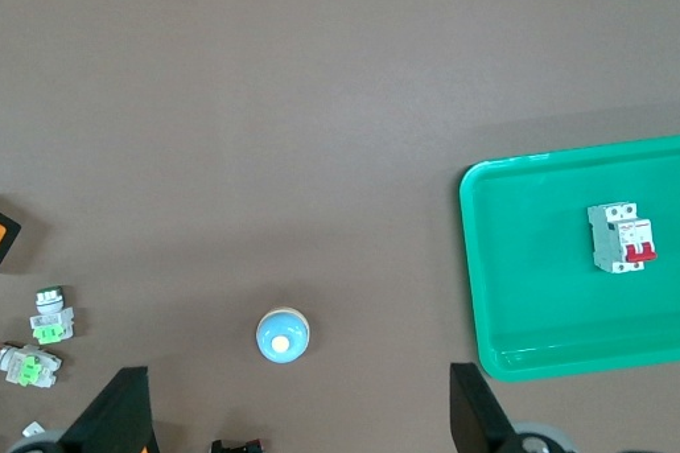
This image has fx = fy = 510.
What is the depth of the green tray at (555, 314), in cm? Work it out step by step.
Actual span: about 26.4 cm
Opposite edges: (597, 147), (625, 366)
Apparent span = sqrt((625 - 597)^2 + (366 - 147)^2) = 221 px
Distance from the camera = focal length * actual span / apparent span = 510 * 26.4 / 221 = 60.9 cm
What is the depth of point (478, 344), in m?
0.608
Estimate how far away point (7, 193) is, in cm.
62.4
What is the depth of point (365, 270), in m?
0.626
